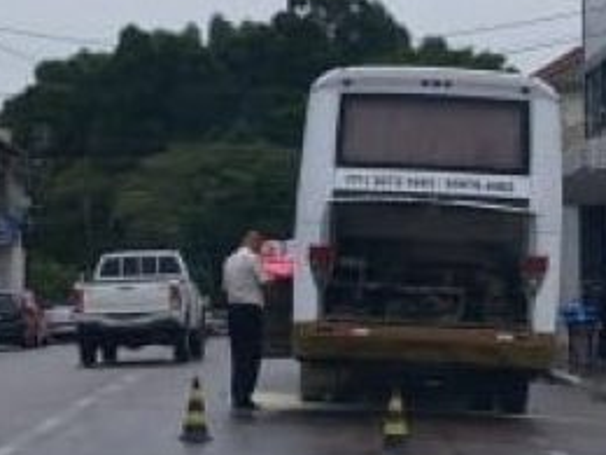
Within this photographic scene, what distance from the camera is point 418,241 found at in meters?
25.6

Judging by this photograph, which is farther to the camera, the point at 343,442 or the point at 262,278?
the point at 262,278

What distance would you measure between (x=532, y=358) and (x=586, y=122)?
110 feet

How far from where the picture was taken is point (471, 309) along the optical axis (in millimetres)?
25486

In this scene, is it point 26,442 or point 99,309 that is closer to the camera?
point 26,442

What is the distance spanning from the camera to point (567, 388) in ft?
116

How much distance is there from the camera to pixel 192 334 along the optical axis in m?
44.3

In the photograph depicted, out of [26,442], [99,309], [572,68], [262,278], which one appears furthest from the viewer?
[572,68]

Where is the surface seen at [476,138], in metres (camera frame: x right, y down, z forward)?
(1.77, -0.90, 25.09)

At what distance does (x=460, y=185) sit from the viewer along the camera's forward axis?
2483cm

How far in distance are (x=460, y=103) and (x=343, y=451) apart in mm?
5897

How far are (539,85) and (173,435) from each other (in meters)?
5.90

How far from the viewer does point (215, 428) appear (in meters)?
22.9

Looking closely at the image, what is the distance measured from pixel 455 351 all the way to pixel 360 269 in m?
1.57

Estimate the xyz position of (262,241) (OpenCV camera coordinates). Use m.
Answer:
(-0.44, 0.15, 26.58)

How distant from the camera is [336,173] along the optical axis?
82.1 ft

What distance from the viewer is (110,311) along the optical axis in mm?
42706

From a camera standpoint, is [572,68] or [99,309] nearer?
[99,309]

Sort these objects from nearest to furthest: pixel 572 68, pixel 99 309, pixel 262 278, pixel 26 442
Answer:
1. pixel 26 442
2. pixel 262 278
3. pixel 99 309
4. pixel 572 68

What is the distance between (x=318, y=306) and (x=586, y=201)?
1064 inches

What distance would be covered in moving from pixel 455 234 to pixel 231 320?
8.20 feet

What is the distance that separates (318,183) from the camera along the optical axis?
82.1 ft

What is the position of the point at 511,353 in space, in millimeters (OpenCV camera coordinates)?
(2100, 1270, 24791)
